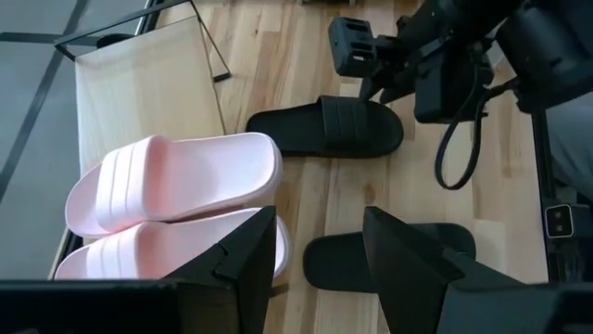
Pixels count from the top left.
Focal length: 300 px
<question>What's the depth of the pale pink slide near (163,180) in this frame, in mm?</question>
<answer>342</answer>
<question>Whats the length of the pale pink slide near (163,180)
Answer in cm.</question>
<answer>25.3</answer>
